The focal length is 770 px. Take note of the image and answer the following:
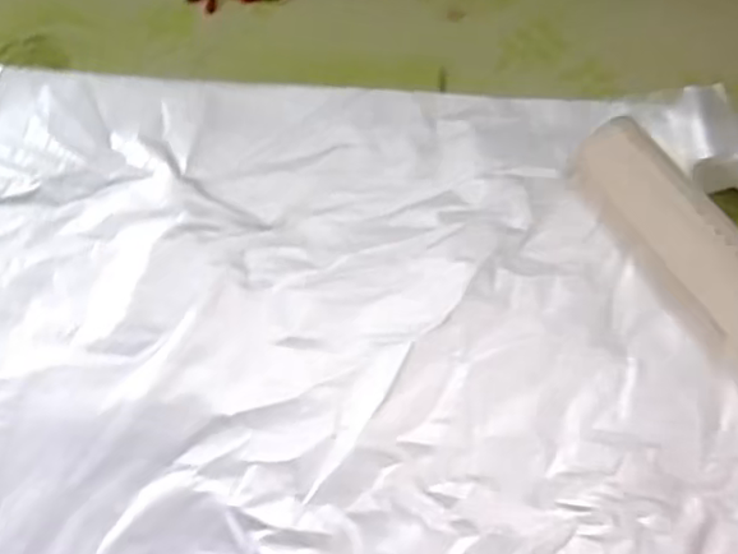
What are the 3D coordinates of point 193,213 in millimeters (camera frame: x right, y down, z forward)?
(-98, -36, 435)

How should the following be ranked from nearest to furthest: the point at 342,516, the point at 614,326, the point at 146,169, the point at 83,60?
the point at 342,516, the point at 614,326, the point at 146,169, the point at 83,60

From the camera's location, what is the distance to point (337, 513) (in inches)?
14.36

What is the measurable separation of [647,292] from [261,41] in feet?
0.982

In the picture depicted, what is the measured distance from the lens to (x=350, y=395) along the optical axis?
39.0 centimetres

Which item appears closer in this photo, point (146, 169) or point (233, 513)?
point (233, 513)

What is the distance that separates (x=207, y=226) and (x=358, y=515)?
17.4 centimetres

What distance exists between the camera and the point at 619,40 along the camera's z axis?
1.685 feet

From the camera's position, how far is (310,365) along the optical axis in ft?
1.302

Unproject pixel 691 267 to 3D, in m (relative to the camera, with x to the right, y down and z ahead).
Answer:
(0.168, -0.005, 0.400)

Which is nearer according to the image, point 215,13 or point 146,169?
point 146,169

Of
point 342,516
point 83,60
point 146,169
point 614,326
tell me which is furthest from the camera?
point 83,60

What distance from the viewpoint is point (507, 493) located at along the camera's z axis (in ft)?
1.212

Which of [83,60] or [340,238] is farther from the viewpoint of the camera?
[83,60]

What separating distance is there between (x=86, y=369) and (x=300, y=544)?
0.138m

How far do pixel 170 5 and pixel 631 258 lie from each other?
35.2 cm

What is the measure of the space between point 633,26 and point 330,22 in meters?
0.211

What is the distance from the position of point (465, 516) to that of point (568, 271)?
0.465 feet

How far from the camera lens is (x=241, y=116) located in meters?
0.470

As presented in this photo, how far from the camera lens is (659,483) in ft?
1.211

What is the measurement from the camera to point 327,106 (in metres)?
0.473

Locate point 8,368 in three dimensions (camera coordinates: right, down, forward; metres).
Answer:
(-0.180, 0.045, 0.398)

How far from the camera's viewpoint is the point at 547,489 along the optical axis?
14.56 inches
